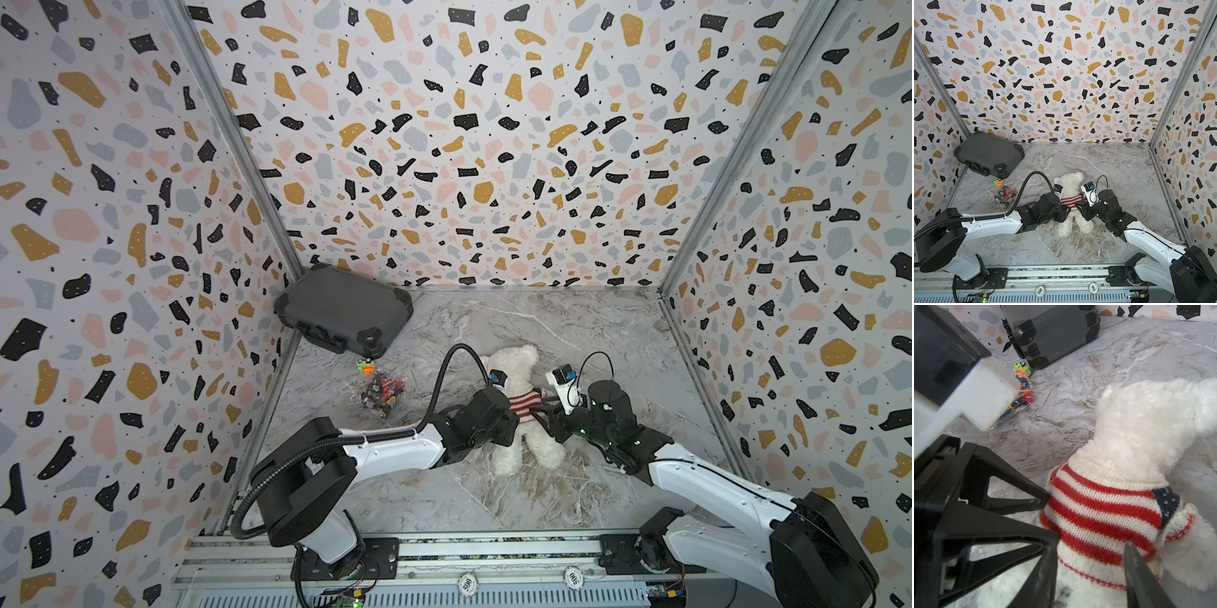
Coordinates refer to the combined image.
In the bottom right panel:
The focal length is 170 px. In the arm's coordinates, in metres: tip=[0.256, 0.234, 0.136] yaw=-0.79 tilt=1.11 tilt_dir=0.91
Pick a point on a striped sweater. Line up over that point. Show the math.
Striped sweater: at (1101, 514)
Going straight down, the gripper lands at: (1102, 559)
Offset right in the picture ≈ 0.003 m
Offset up in the picture ≈ 0.028 m
Picture right, in the arm's axes = (cos(yaw), sin(yaw)) = (cos(-0.79), sin(-0.79)) = (0.704, -0.710)
Picture up, in the arm's axes = (-sin(yaw), cos(yaw)) = (0.710, 0.704)
Move = offset right × picture right + offset up × picture up = 0.003 × (0.704, -0.710) + 0.028 × (0.710, 0.704) = (0.022, 0.018) m
New position = tip + move = (0.256, 0.234) + (0.022, 0.018) = (0.278, 0.252) m
Distance to move = √(0.022² + 0.018²) = 0.028 m
Lined up to begin with (within 0.02 m)? 0.028 ≥ 0.02, so no
